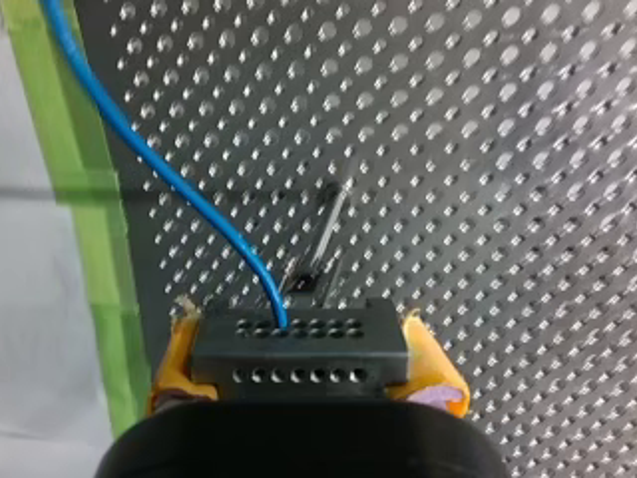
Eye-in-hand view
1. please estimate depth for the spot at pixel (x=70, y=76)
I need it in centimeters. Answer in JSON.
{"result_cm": 38.3}
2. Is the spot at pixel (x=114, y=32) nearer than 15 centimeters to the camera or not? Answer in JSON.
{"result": false}
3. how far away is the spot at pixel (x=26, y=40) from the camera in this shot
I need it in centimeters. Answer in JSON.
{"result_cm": 37.8}
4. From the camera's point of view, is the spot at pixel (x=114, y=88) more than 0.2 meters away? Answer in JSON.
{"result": true}
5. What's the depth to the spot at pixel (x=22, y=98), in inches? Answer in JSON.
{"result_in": 15.5}
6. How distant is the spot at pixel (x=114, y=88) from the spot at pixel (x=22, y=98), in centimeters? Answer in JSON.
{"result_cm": 6.8}
